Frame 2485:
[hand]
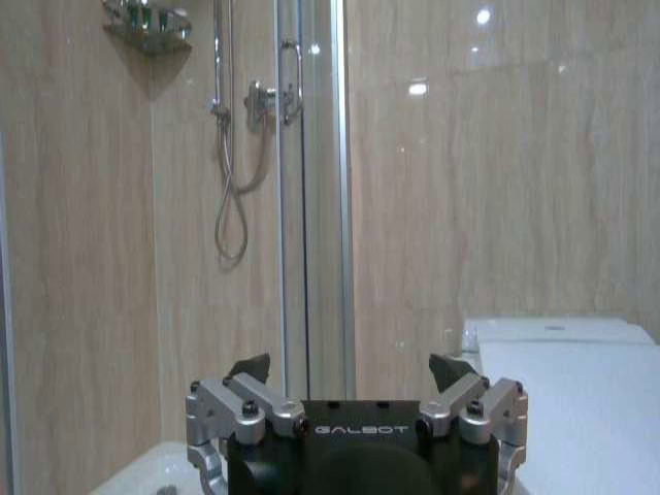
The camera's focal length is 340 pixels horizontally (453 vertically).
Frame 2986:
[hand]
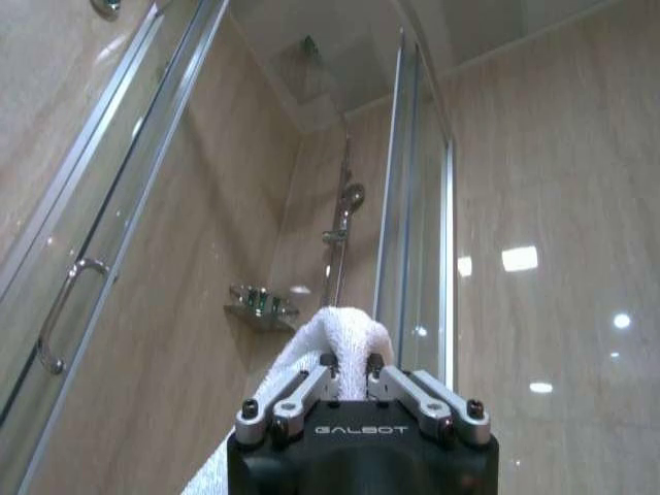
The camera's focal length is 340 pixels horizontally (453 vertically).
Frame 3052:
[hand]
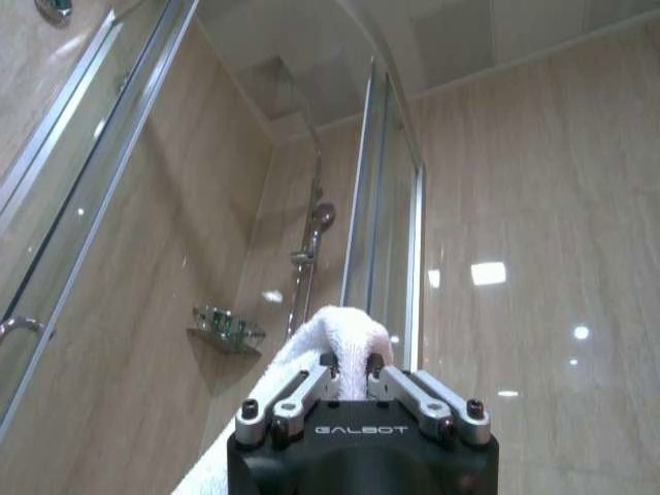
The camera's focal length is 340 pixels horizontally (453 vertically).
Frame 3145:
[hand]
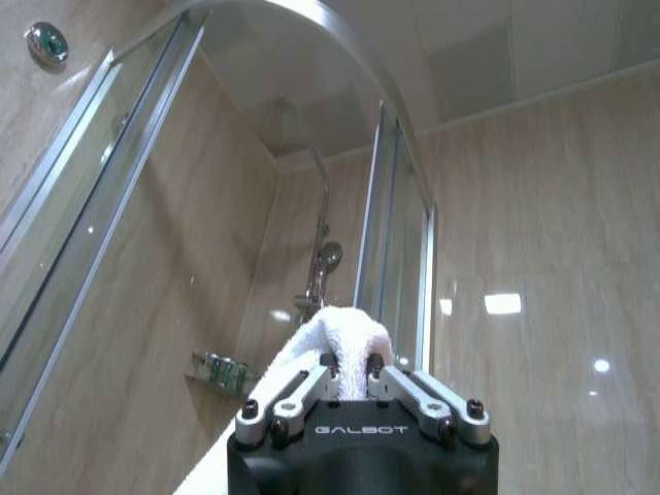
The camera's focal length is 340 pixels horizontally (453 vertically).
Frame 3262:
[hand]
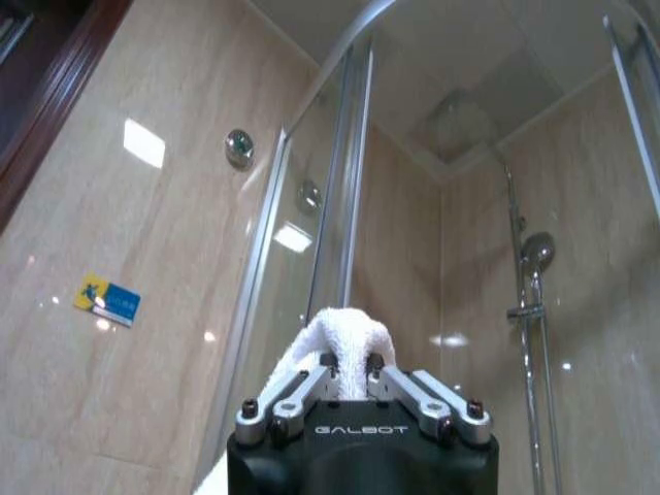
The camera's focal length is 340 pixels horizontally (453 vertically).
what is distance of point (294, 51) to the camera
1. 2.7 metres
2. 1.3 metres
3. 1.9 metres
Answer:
2
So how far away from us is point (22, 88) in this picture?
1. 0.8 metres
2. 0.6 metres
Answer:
1
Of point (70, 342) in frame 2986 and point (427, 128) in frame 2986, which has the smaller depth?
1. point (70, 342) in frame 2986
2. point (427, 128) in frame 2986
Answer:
1
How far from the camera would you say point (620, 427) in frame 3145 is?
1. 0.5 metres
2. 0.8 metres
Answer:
2
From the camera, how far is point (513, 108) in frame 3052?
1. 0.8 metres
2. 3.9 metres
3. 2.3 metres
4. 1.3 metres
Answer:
4
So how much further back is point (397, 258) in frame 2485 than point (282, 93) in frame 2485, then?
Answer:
0.4 metres
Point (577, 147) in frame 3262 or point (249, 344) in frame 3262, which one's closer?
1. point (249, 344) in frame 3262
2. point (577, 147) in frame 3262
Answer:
1
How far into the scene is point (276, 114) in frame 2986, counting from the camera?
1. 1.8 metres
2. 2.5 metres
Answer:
1
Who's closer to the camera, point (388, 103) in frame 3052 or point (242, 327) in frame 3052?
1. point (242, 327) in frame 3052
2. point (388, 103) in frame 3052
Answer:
2
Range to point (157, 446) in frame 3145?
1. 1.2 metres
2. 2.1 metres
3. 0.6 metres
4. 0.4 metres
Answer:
1
